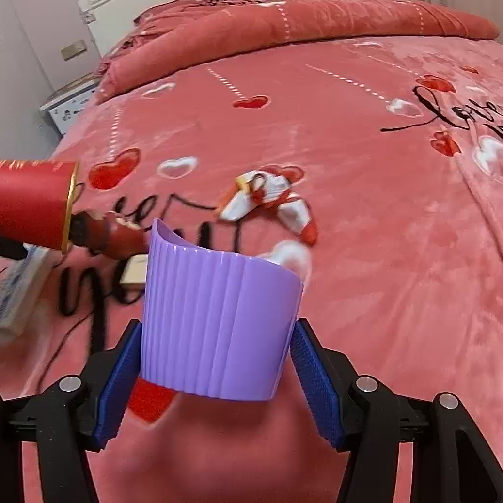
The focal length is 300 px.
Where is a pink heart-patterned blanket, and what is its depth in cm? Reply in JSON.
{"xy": [409, 261], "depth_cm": 18.3}
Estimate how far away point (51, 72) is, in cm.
148.2
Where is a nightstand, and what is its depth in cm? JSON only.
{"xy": [69, 101], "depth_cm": 135.4}
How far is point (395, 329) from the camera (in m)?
0.156
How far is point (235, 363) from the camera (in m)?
0.090
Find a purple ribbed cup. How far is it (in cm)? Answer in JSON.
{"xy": [220, 324], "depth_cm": 9.2}
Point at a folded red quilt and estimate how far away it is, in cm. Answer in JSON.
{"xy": [288, 23], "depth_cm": 60.4}
